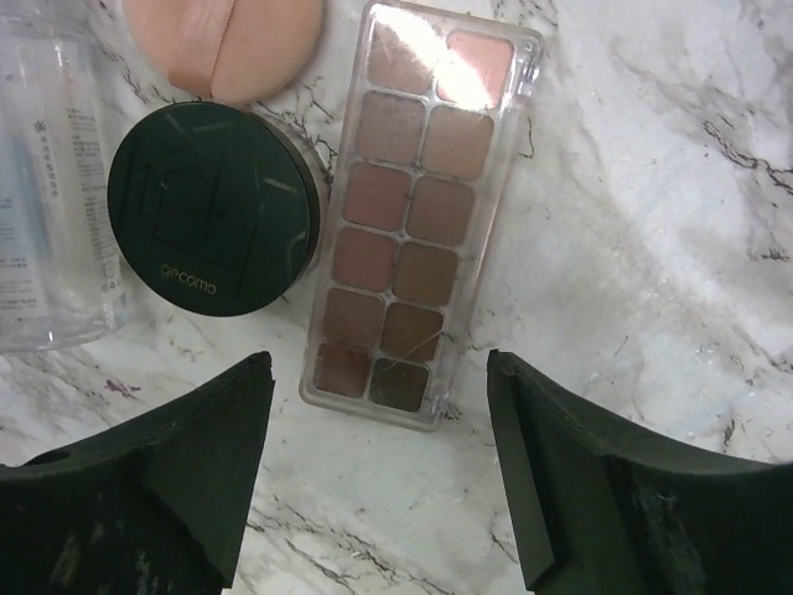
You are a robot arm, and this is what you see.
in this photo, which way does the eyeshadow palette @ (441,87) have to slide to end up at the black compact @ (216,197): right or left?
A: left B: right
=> A
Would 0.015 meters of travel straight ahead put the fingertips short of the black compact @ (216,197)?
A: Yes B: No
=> A
